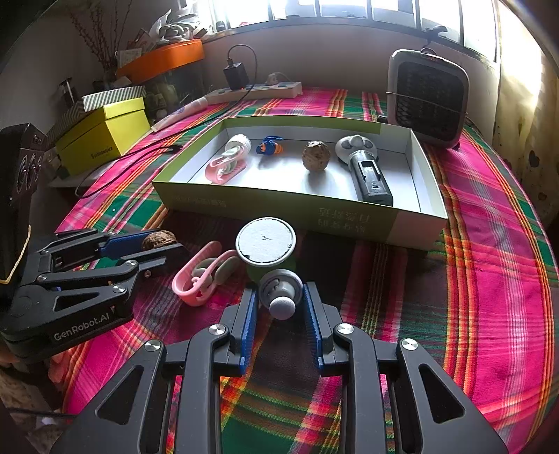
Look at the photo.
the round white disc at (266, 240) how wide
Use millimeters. 34 millimeters
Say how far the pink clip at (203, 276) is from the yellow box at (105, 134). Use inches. 17.6 inches
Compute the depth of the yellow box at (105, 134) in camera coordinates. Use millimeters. 314 millimeters
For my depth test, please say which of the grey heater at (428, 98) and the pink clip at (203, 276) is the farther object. the grey heater
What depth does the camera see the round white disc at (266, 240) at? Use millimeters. 120 millimeters
